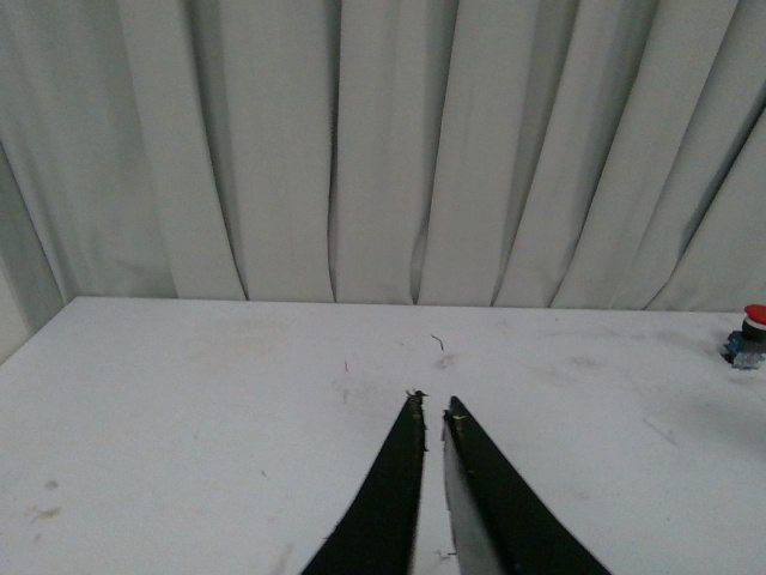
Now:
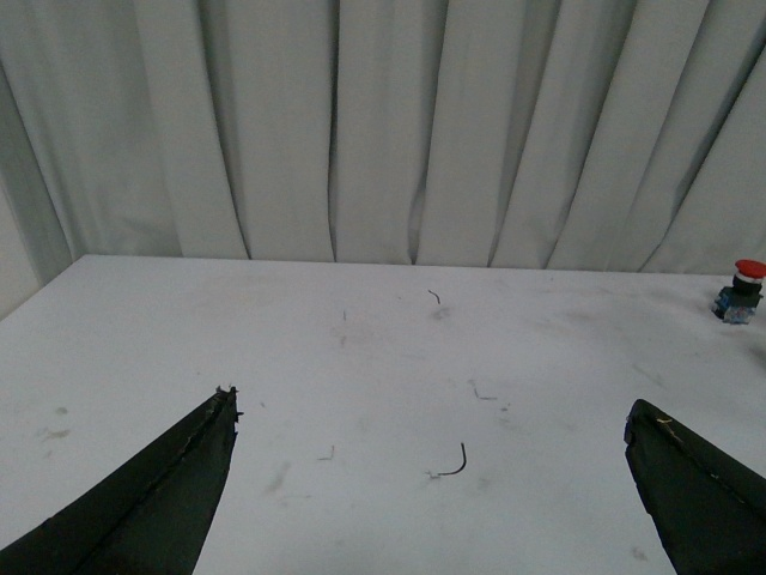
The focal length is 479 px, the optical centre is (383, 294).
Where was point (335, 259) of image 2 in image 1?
[335, 299]
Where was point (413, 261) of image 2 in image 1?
[415, 301]
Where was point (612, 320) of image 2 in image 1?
[619, 366]
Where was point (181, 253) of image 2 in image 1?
[176, 294]
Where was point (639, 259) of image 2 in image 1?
[645, 297]
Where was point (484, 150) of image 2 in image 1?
[488, 194]
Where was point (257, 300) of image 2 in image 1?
[256, 348]
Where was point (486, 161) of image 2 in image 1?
[491, 204]
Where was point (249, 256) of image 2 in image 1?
[246, 297]
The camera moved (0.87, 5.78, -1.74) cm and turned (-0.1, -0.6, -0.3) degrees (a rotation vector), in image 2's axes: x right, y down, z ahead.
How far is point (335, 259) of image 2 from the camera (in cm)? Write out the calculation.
Match in image 1: (335, 299)
Lens distortion: small
With the camera's turn undone = (335, 299) rotated by (0.1, 0.6, 0.3) degrees = (340, 298)
Shift in y = 298 - 259 = 39 px
Pixels from centre = 298 - 294 = 4 px
Depth = (focal length * move down - pixels from centre * move ahead) / shift = (479 * 5.78 - 4 * (-1.74)) / 39 = (2768.62 - (-6.96)) / 39 = 2775.58 / 39 = 71.2 cm
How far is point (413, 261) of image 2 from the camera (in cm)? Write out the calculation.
Match in image 1: (415, 301)
Lens distortion: small
With the camera's turn undone = (415, 301) rotated by (0.1, 0.6, 0.3) degrees = (420, 300)
Shift in y = 300 - 261 = 39 px
Pixels from centre = 300 - 294 = 6 px
Depth = (focal length * move down - pixels from centre * move ahead) / shift = (479 * 5.78 - 6 * (-1.74)) / 39 = (2768.62 - (-10.44)) / 39 = 2779.06 / 39 = 71.3 cm
